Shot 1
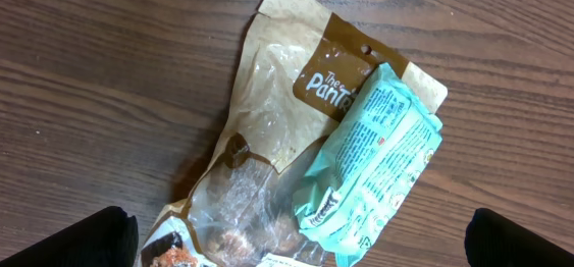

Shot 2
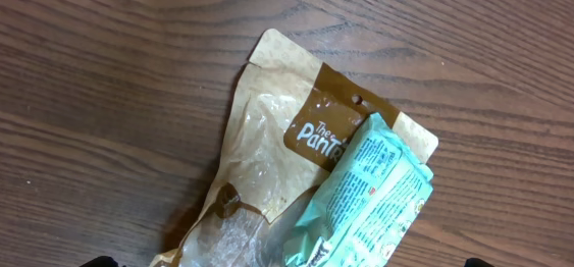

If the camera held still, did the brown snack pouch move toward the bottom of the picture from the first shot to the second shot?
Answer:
Yes.
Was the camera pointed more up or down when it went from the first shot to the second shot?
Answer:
Up.
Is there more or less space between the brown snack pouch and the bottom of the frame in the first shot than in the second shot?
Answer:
More.
